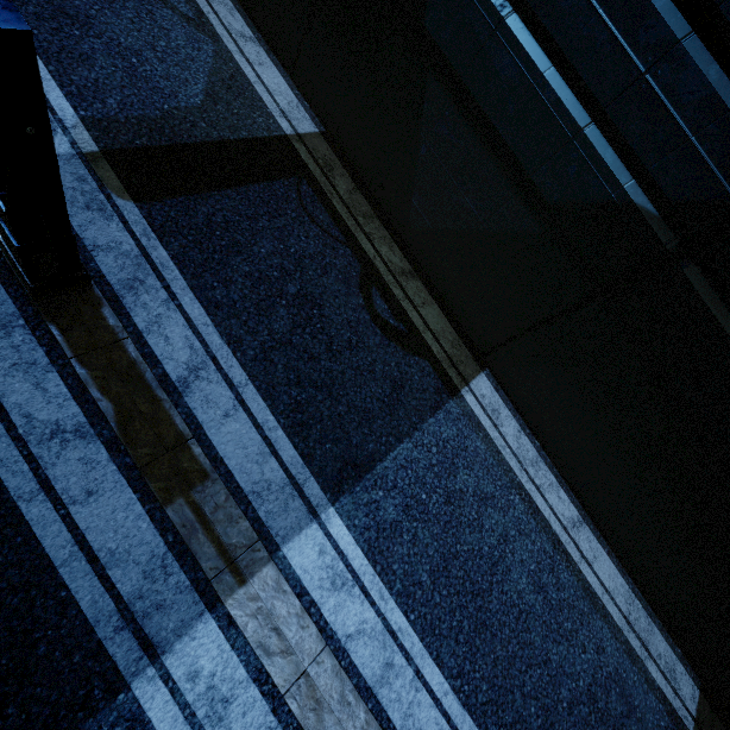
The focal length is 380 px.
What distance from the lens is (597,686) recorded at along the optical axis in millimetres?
5318

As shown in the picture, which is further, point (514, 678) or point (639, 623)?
point (639, 623)

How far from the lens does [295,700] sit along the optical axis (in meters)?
3.56

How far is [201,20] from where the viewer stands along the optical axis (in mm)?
6217

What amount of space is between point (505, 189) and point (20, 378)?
5.83 metres

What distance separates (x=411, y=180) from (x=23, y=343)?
17.6 ft

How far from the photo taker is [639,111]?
3.73 metres

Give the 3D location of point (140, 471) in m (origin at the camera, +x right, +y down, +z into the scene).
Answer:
(-2.12, 1.01, 3.61)

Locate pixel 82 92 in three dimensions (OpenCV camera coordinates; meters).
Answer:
(-3.52, -3.40, 4.74)

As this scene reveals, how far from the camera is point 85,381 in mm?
3650

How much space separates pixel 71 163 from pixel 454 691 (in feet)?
24.4

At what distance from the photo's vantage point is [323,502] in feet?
14.4

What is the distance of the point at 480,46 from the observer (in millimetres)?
4405

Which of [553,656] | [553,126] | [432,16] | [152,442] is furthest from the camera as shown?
[553,656]

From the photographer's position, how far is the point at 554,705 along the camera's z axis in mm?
4888

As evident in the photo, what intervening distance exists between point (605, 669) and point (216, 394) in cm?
666

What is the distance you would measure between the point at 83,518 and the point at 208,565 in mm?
1151

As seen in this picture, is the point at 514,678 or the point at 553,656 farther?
the point at 553,656

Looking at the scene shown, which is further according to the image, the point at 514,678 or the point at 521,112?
the point at 514,678

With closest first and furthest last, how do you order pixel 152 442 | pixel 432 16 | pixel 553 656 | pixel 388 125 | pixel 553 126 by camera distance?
pixel 152 442 < pixel 553 126 < pixel 432 16 < pixel 553 656 < pixel 388 125

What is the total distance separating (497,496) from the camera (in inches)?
223

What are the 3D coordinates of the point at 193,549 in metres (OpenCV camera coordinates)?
(-1.62, 1.74, 3.59)

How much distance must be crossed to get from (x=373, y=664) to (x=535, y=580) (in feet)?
9.00
